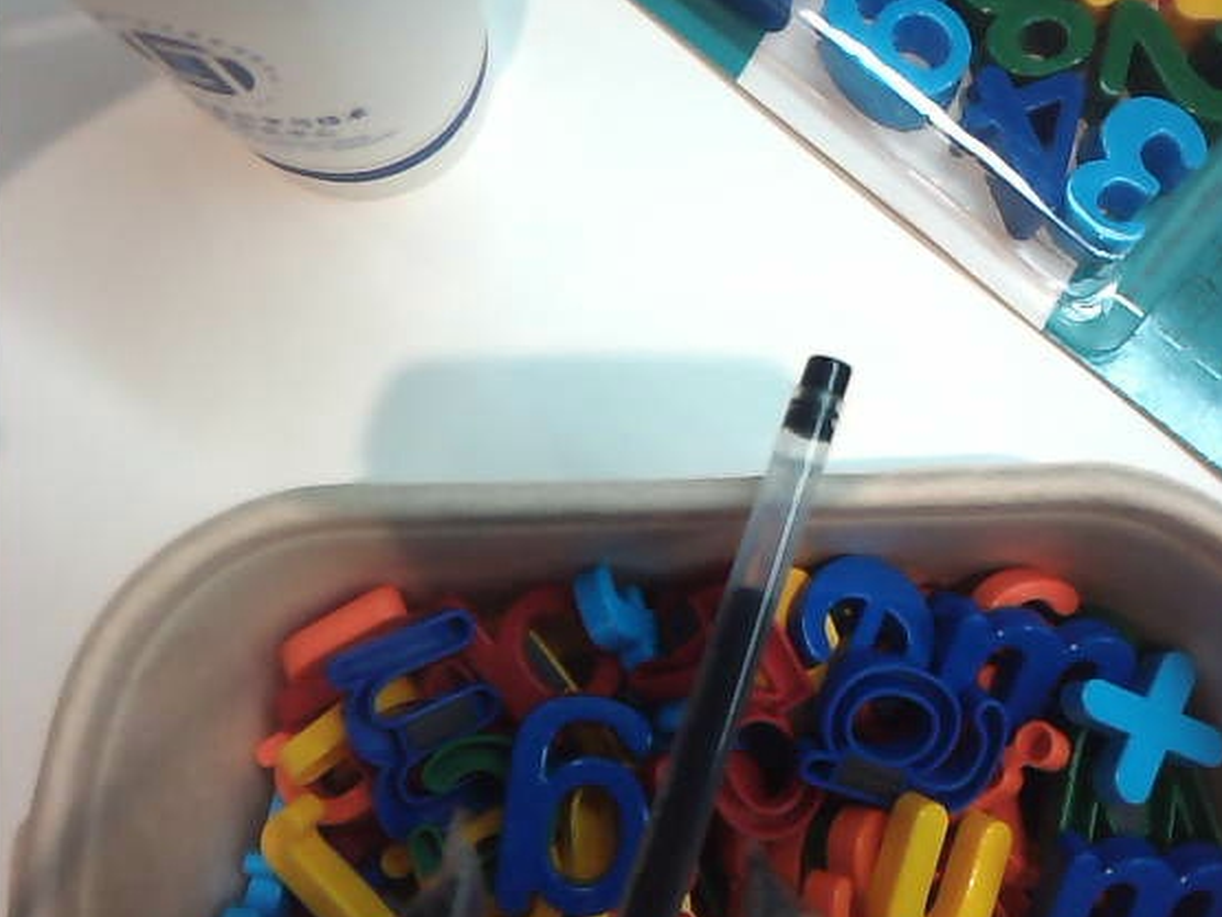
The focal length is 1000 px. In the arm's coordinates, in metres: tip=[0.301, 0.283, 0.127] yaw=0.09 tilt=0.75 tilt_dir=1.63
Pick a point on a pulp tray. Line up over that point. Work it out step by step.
Pulp tray: pixel (163, 621)
Going straight down, the gripper lands at: (635, 802)
Gap right in the image ≈ -0.068 m
Gap up in the image ≈ 0.026 m
Image right, in the arm's axes = (cos(yaw), sin(yaw)) = (cos(0.09), sin(0.09)) = (0.996, 0.090)
Image up, in the arm's axes = (-sin(yaw), cos(yaw)) = (-0.090, 0.996)
Move = gap right × image right + gap up × image up = -0.068 × (0.996, 0.090) + 0.026 × (-0.090, 0.996) = (-0.070, 0.020) m
Target = tip + move = (0.301, 0.283) + (-0.070, 0.020) = (0.231, 0.303) m
Distance to move = √((-0.070)² + 0.020²) = 0.073 m
Lined up already (within 0.02 m)? 0.073 ≥ 0.02, so no
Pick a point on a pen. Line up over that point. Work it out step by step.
Pen: pixel (721, 695)
Going straight down, the gripper lands at: (635, 802)
Gap right in the image ≈ 0.013 m
Gap up in the image ≈ 0.017 m
Image right, in the arm's axes = (cos(yaw), sin(yaw)) = (cos(0.09), sin(0.09)) = (0.996, 0.090)
Image up, in the arm's axes = (-sin(yaw), cos(yaw)) = (-0.090, 0.996)
Move = gap right × image right + gap up × image up = 0.013 × (0.996, 0.090) + 0.017 × (-0.090, 0.996) = (0.011, 0.018) m
Target = tip + move = (0.301, 0.283) + (0.011, 0.018) = (0.312, 0.301) m
Distance to move = √(0.011² + 0.018²) = 0.021 m
Lined up already (within 0.02 m)? 0.021 ≥ 0.02, so no
